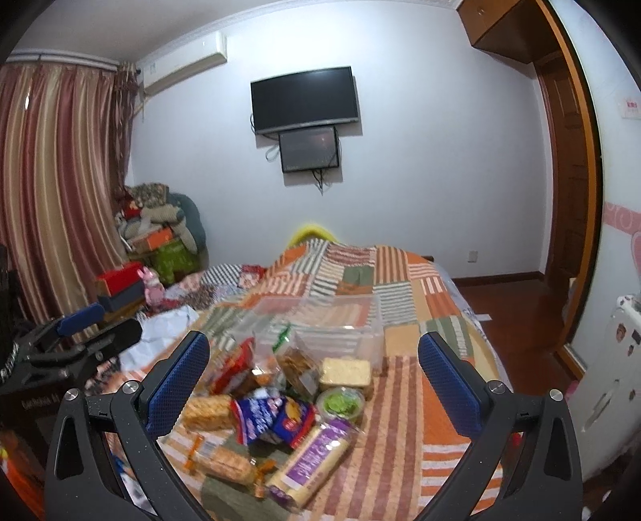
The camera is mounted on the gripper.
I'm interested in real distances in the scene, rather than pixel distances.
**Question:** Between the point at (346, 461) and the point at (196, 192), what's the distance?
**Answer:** 201.5 cm

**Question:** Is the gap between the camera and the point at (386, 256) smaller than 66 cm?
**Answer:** No

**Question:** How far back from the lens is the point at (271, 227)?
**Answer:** 179.3 cm

